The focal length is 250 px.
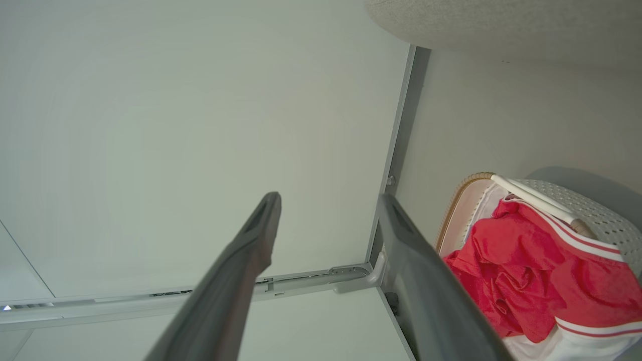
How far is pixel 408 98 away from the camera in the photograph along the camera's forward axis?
0.76 meters

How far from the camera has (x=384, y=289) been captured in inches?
38.14

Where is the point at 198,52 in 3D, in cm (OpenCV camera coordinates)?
(-28.8, -30.2, 57.2)

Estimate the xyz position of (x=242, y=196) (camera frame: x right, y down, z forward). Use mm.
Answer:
(-247, 53, 778)

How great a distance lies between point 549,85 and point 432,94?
318 millimetres

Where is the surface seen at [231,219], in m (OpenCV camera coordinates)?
(-0.290, 0.131, 0.811)

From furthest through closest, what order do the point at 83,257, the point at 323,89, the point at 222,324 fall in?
the point at 83,257, the point at 323,89, the point at 222,324

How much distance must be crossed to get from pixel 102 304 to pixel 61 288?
173 millimetres

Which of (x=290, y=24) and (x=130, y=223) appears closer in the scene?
(x=290, y=24)

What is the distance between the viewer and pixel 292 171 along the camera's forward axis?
0.77 meters

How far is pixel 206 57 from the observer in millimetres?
582

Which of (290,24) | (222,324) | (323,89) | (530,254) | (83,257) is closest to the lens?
(222,324)

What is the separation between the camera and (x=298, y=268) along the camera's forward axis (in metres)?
0.98

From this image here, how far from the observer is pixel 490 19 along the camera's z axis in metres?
0.19

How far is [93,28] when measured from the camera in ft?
1.66

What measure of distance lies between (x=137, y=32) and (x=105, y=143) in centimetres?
28.8

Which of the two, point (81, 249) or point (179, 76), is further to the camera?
point (81, 249)

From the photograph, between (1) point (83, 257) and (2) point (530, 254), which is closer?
(2) point (530, 254)

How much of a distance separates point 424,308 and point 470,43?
0.971ft

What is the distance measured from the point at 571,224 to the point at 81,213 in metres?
1.05

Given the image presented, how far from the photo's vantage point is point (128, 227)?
0.74 m

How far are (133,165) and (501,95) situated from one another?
896mm

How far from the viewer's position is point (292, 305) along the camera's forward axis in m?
0.83
